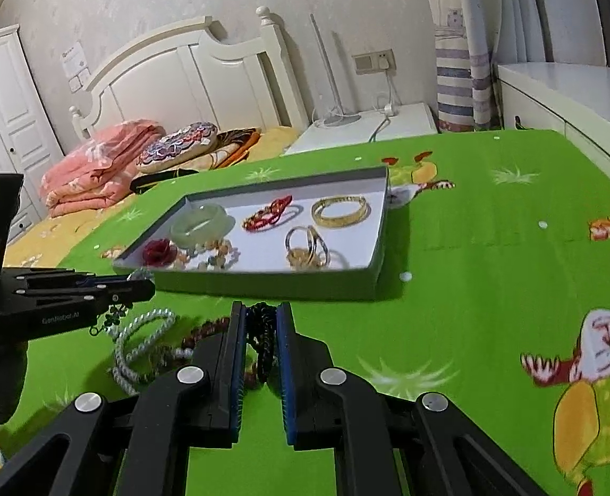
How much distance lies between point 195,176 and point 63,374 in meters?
0.481

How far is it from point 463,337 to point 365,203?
182 mm

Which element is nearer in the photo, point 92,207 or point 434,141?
point 434,141

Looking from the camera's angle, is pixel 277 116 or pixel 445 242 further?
pixel 277 116

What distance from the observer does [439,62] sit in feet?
2.866

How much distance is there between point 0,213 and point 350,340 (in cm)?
23.8

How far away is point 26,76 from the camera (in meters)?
1.547

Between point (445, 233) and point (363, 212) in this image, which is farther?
point (363, 212)

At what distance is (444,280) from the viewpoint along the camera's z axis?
0.232m

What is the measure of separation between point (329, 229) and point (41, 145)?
2.586m

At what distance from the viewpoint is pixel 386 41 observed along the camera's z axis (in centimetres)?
110.3

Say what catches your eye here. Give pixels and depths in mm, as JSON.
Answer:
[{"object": "bed", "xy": [191, 78], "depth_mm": 1373}]

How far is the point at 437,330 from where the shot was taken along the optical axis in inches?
7.85

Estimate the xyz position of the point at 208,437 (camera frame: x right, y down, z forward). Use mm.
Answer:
(-20, 42, 61)

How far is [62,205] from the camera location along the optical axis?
1.408 meters

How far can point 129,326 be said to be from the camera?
0.901 feet

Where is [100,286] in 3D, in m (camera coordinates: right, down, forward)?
(-0.140, 0.029, 0.194)

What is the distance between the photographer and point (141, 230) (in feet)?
1.554
